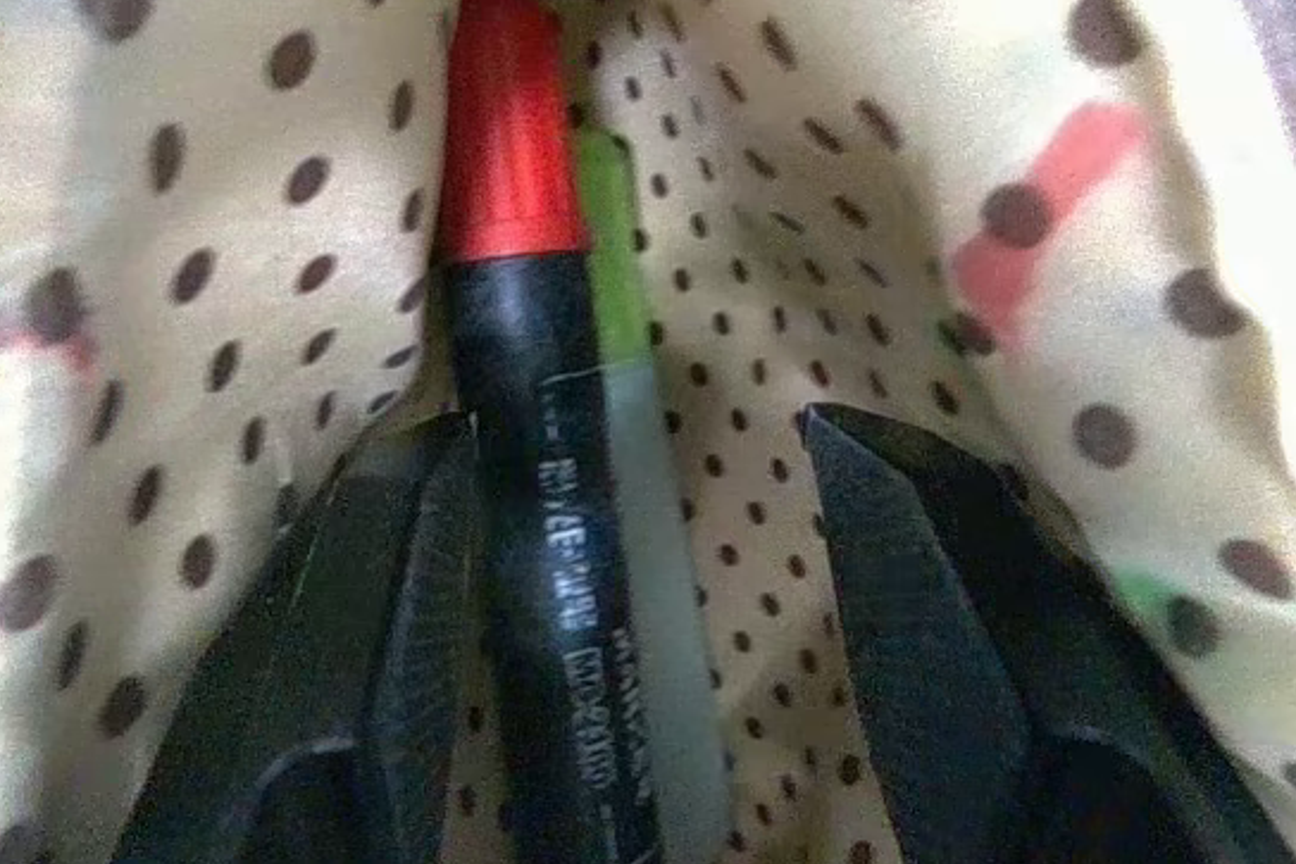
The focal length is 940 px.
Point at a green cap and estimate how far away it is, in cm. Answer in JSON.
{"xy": [606, 186], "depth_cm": 13.3}
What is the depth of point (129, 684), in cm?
6.9
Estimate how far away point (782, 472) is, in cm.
13.2
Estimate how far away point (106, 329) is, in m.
0.061
